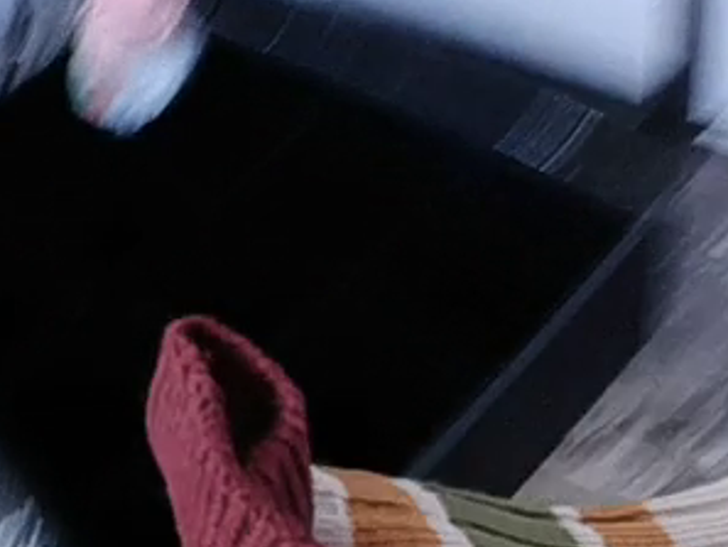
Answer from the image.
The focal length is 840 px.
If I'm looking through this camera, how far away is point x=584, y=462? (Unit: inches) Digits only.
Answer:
11.9
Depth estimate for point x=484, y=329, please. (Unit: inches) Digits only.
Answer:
11.4
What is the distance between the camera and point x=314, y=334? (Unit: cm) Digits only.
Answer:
30.4
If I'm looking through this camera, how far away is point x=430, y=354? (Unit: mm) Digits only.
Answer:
288
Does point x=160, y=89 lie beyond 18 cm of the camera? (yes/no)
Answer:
Yes
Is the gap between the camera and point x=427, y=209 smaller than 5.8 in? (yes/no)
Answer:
No
